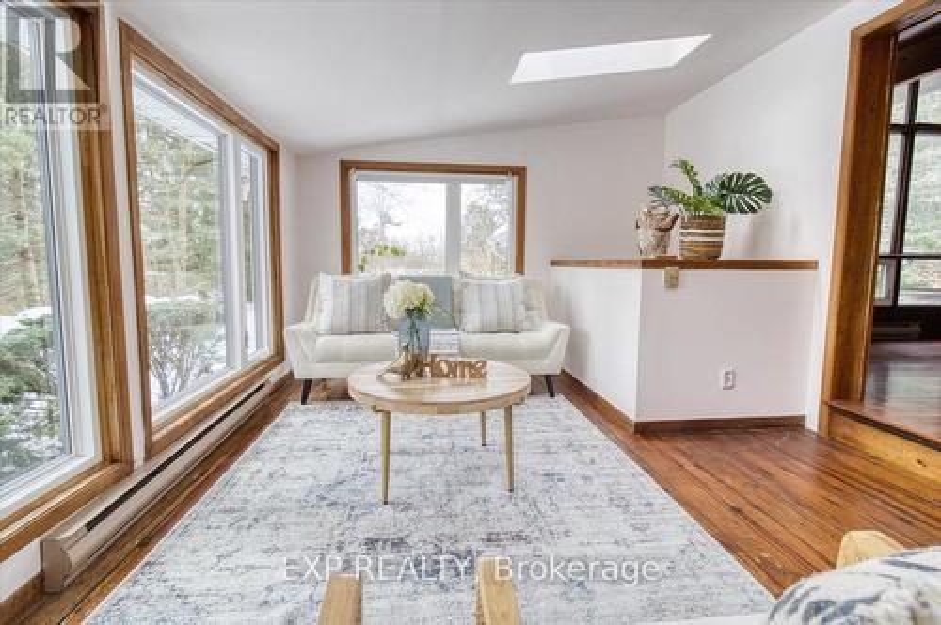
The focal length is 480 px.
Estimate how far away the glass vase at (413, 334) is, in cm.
220.5
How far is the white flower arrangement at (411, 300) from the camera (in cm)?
211.9
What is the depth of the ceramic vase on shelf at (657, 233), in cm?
311.1
